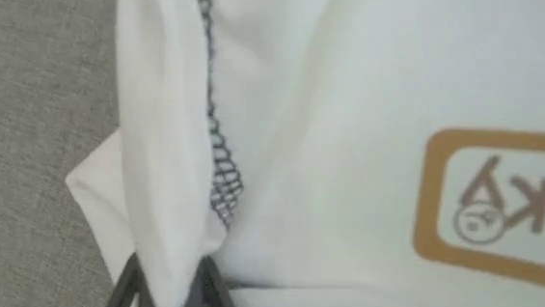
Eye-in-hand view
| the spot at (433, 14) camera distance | 12.3 cm |
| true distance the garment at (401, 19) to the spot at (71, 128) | 8.9 cm |
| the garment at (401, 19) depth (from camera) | 12.2 cm |
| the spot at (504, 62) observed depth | 12.1 cm |
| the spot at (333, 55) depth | 11.9 cm |
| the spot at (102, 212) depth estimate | 12.2 cm |
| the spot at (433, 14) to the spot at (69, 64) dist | 9.5 cm |
